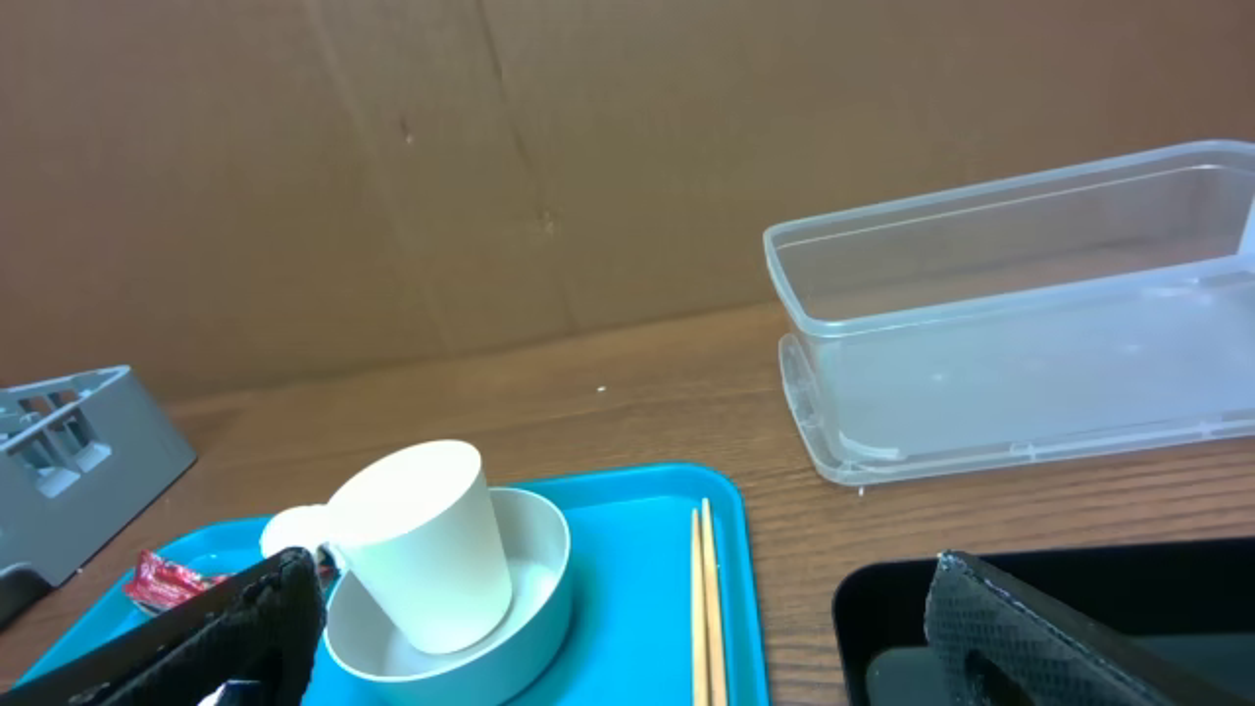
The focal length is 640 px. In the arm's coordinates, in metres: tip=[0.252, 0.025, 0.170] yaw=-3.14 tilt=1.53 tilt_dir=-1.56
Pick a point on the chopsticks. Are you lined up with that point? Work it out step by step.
Chopsticks: at (708, 610)
Where the gripper would land if it went straight down: below the picture
Error right in the picture ≈ 0.000 m
Error up in the picture ≈ 0.148 m
Picture right, in the arm's axes = (cos(yaw), sin(yaw)) = (cos(-3.14), sin(-3.14)) = (-1.000, -0.002)
Picture up, in the arm's axes = (-sin(yaw), cos(yaw)) = (0.002, -1.000)
Move = error right * picture right + error up * picture up = 0.000 * (-1.000, -0.002) + 0.148 * (0.002, -1.000) = (0.000, -0.148) m
New position = tip + move = (0.252, 0.025) + (0.000, -0.148) = (0.252, -0.123) m
Distance to move = sqrt(0.000^2 + (-0.148)^2) = 0.148 m
Lined up (within 0.02 m)? 0.148 >= 0.02, so no
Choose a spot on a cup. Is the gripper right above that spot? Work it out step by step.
Cup: at (416, 540)
Where the gripper would land if it went straight down: below the picture
Error right in the picture ≈ -0.115 m
Error up in the picture ≈ 0.138 m
Picture right, in the arm's axes = (cos(yaw), sin(yaw)) = (cos(-3.14), sin(-3.14)) = (-1.000, -0.002)
Picture up, in the arm's axes = (-sin(yaw), cos(yaw)) = (0.002, -1.000)
Move = error right * picture right + error up * picture up = -0.115 * (-1.000, -0.002) + 0.138 * (0.002, -1.000) = (0.115, -0.138) m
New position = tip + move = (0.252, 0.025) + (0.115, -0.138) = (0.367, -0.113) m
Distance to move = sqrt(0.115^2 + (-0.138)^2) = 0.180 m
Lined up (within 0.02 m)? 0.180 >= 0.02, so no
